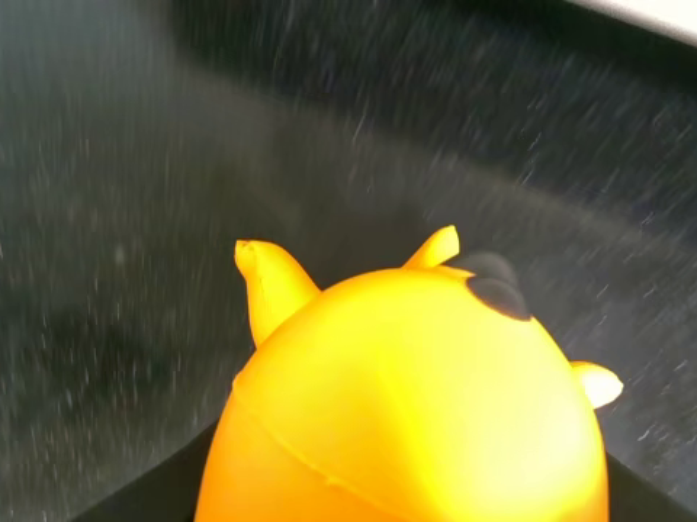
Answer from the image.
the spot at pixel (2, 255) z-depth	21.6 centimeters
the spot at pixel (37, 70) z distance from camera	23.2 centimeters
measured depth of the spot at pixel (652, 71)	21.8 centimeters
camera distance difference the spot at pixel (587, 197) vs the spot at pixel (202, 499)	14.6 centimeters
